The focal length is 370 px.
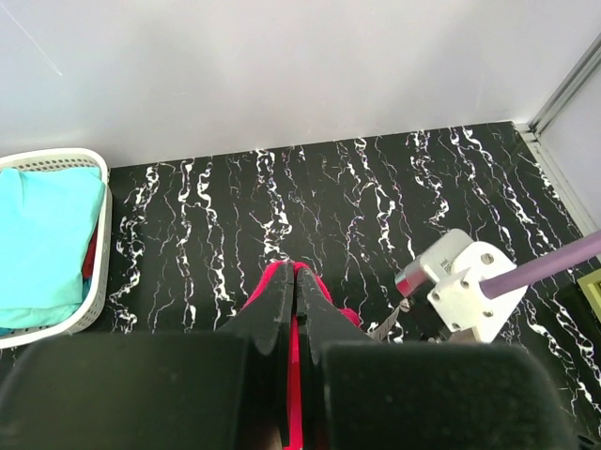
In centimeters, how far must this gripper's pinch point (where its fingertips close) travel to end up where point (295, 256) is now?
52.8

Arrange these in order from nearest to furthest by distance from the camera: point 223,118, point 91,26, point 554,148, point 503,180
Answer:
point 91,26 → point 223,118 → point 503,180 → point 554,148

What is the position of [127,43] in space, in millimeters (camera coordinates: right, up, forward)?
(-260, 275, 538)

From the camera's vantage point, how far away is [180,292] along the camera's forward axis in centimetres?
63.7

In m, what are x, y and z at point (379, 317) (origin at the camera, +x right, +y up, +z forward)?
(0.133, -0.152, 0.624)

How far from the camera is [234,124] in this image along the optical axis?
720mm

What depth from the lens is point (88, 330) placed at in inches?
23.71

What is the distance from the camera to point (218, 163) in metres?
0.78

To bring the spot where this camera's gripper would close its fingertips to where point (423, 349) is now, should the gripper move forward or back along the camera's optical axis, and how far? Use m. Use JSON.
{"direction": "back", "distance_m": 0.116}

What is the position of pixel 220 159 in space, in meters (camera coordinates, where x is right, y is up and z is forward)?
(-0.175, 0.147, 0.783)

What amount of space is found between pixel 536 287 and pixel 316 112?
526 mm

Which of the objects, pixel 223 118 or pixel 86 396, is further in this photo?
pixel 223 118

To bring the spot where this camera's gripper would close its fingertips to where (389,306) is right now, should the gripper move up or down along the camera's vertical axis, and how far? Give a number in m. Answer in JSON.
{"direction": "down", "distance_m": 0.116}

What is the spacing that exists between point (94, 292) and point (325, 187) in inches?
17.81

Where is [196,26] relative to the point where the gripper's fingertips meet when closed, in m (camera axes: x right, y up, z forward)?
(-0.153, 0.317, 0.386)

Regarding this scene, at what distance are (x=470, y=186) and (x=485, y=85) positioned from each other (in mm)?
208

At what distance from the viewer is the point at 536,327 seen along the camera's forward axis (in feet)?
2.04

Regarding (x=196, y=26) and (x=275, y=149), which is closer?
(x=196, y=26)

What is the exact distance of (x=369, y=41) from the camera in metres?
0.61

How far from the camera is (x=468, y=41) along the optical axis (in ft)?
2.12

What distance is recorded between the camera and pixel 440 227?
2.342 ft

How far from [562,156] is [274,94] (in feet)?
2.19

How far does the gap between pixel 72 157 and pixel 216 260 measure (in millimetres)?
325

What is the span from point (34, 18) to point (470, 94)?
76.6 centimetres

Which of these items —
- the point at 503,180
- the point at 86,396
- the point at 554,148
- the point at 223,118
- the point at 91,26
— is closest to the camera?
the point at 86,396

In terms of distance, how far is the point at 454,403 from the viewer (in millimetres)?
30

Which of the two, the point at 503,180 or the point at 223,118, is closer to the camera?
the point at 223,118
